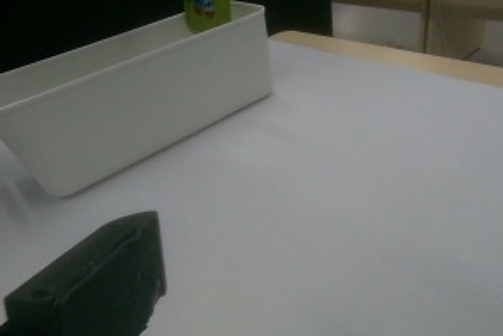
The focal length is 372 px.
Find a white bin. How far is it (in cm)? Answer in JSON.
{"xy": [113, 98], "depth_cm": 32.1}
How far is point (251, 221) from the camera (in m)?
0.28
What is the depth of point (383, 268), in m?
0.23
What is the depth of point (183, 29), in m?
0.44
